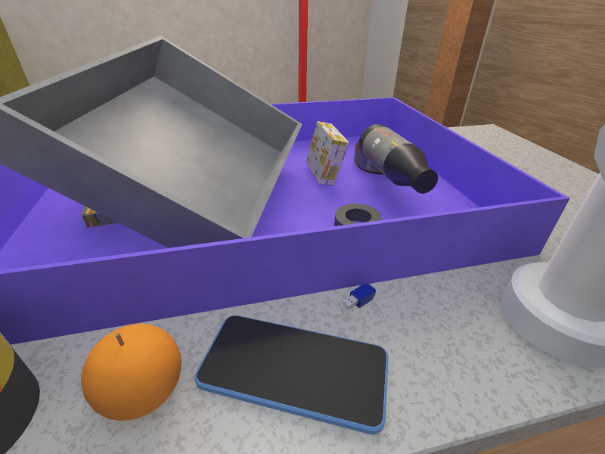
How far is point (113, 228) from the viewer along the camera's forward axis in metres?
0.416

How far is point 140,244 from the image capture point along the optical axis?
39.2 centimetres

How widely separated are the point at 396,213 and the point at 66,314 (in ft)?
1.227

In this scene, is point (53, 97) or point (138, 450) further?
point (53, 97)

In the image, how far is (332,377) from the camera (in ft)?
0.833

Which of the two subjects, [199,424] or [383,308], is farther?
[383,308]

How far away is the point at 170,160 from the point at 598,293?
0.434 metres

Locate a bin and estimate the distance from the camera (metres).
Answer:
[153, 139], 0.422 metres

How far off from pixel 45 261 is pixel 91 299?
139 mm

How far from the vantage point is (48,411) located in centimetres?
24.0

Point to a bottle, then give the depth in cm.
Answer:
(397, 158), 41.3 cm

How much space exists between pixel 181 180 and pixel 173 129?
0.316 ft

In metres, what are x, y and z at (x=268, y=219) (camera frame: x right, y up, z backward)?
(-0.043, 0.009, -0.436)

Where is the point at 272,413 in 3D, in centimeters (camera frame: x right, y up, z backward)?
(-2.1, -13.2, -24.0)

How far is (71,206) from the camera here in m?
0.456

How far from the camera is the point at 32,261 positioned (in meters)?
0.365

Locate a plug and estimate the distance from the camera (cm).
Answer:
[360, 296], 31.6 cm

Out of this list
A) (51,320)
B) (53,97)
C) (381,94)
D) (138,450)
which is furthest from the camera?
(381,94)

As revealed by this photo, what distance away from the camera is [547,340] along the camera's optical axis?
0.273 meters

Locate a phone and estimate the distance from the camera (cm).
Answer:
[298,373], 25.7 cm

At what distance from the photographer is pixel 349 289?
1.117 feet
